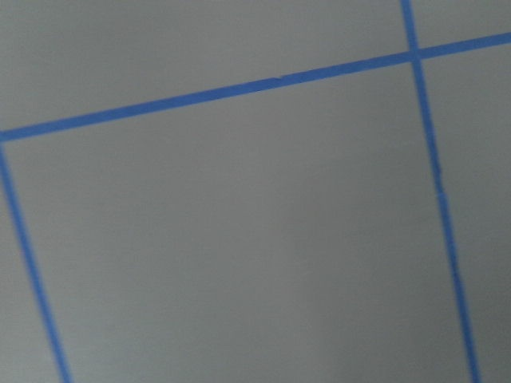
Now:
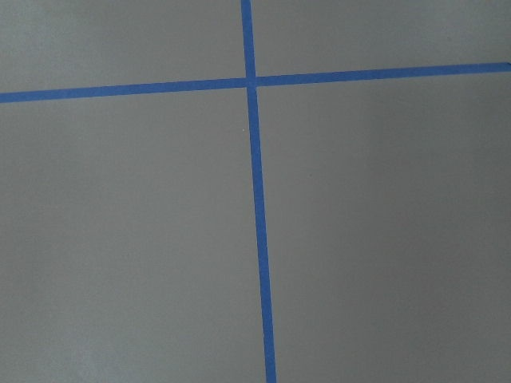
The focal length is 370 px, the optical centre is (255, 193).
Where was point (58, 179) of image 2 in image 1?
out of view
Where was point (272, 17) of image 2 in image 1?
out of view
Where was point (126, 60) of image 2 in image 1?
out of view
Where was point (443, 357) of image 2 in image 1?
out of view
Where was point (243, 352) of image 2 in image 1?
out of view
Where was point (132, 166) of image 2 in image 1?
out of view
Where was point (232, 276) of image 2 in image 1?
out of view
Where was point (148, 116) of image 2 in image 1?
out of view
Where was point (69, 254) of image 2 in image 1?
out of view
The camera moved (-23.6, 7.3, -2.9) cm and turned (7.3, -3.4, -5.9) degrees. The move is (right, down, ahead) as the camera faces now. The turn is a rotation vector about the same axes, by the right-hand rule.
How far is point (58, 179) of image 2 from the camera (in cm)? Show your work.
In image 1: out of view, so can't triangulate
Estimated depth ≈ 37.0 cm
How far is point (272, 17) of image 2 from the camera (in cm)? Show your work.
In image 1: out of view, so can't triangulate
Estimated depth ≈ 37.4 cm
